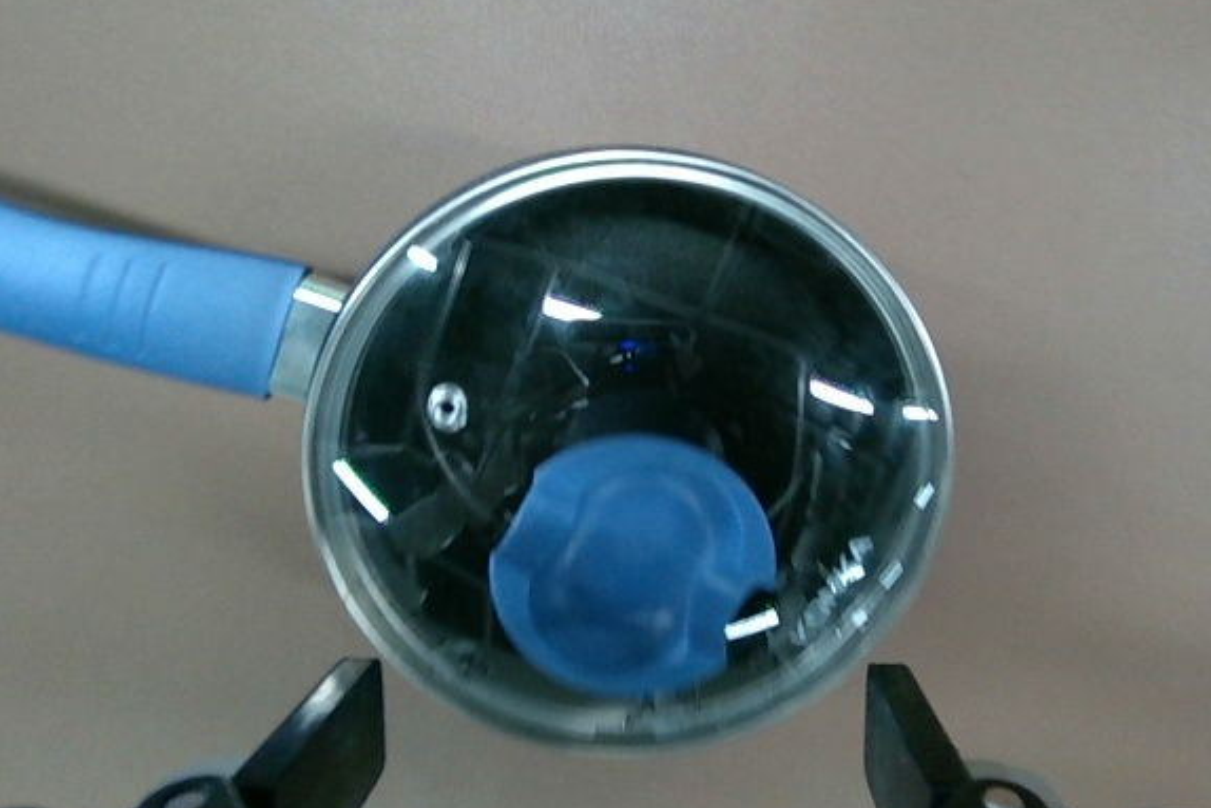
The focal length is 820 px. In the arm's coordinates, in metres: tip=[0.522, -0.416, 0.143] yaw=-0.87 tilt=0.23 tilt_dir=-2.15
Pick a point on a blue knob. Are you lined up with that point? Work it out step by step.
Blue knob: pixel (625, 558)
Spot straight below the gripper: (627, 645)
Offset right in the image ≈ 0.001 m
Offset up in the image ≈ 0.019 m
Image right, in the arm's axes = (cos(yaw), sin(yaw)) = (cos(-0.87), sin(-0.87)) = (0.645, -0.764)
Image up, in the arm's axes = (-sin(yaw), cos(yaw)) = (0.764, 0.645)
Move = offset right × image right + offset up × image up = 0.001 × (0.645, -0.764) + 0.019 × (0.764, 0.645) = (0.015, 0.011) m
Target = tip + move = (0.522, -0.416) + (0.015, 0.011) = (0.537, -0.405) m
Length of the move = √(0.015² + 0.011²) = 0.019 m
Lined up (within 0.02 m)? 0.019 < 0.02, so yes
